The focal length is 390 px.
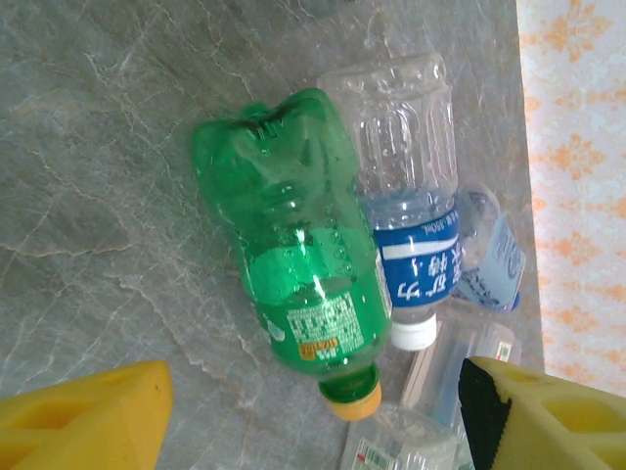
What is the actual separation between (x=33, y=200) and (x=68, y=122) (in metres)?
0.028

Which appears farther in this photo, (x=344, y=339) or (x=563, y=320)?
(x=563, y=320)

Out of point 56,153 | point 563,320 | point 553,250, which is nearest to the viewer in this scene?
point 56,153

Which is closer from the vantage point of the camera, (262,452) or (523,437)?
(523,437)

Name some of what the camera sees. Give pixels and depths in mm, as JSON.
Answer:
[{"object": "yellow cap", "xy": [358, 405], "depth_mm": 191}]

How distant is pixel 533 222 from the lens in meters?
0.540

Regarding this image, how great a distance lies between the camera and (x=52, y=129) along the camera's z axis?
0.123 meters

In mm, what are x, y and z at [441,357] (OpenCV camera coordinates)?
(100, 92, 288)

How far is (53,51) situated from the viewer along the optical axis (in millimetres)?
121

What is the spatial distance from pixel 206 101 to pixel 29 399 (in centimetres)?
12.3

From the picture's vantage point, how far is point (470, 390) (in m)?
0.086

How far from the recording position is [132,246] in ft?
0.479

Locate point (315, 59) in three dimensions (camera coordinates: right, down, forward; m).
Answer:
(0.004, -0.091, 0.197)

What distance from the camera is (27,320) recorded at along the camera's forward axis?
0.413 ft

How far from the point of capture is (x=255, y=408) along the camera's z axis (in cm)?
20.1

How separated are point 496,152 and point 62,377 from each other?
15.24 inches

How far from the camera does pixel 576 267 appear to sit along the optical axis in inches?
21.46

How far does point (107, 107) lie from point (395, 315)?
0.175 meters
